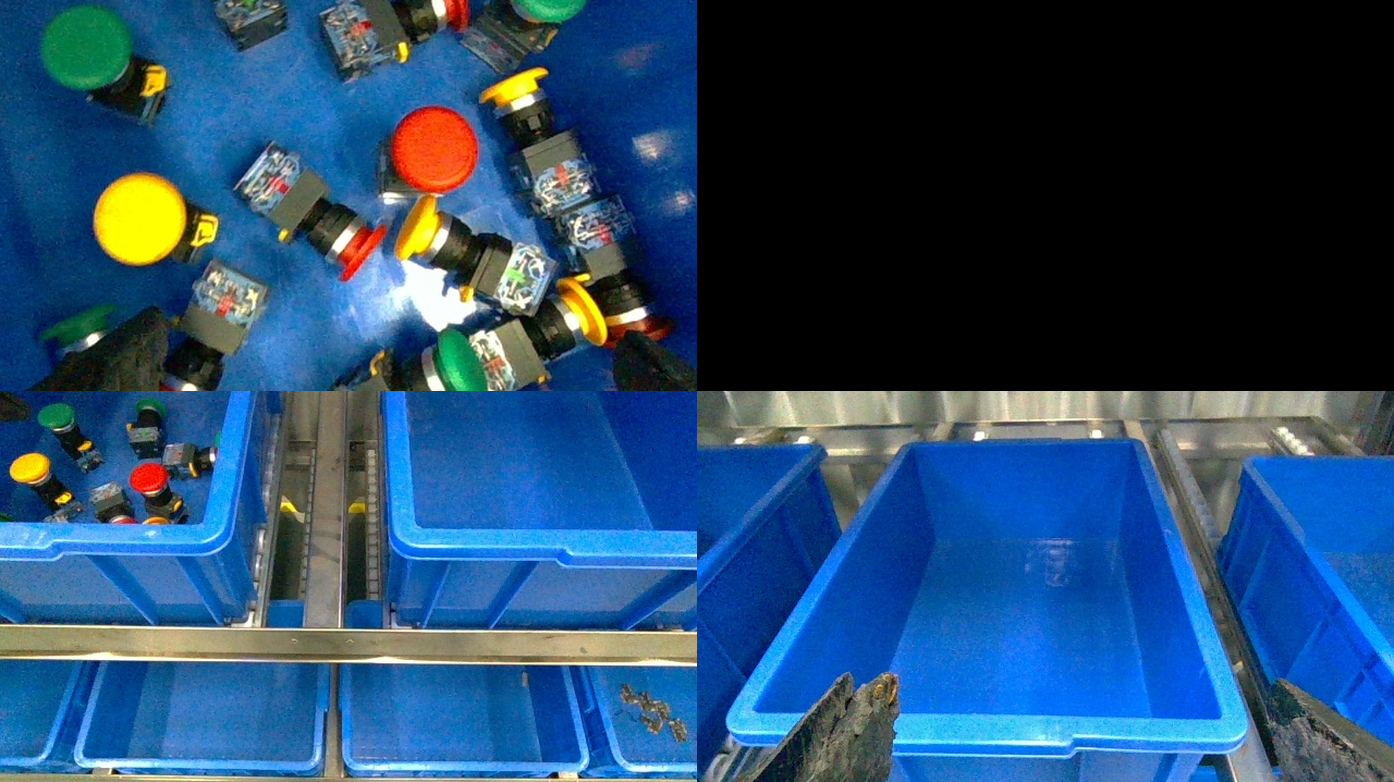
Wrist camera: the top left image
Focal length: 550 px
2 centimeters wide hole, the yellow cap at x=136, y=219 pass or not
No.
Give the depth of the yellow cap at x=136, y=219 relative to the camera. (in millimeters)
Roughly 230 millimeters from the viewpoint.
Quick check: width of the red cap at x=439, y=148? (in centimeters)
About 3.9 centimeters.
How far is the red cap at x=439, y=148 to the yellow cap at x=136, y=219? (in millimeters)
I get 132 millimeters.
